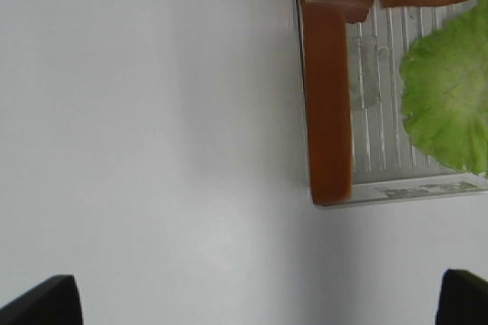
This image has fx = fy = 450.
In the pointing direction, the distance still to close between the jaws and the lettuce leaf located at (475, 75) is 21.6 centimetres.
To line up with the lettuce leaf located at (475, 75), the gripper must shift right.
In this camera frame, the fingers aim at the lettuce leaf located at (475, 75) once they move up.
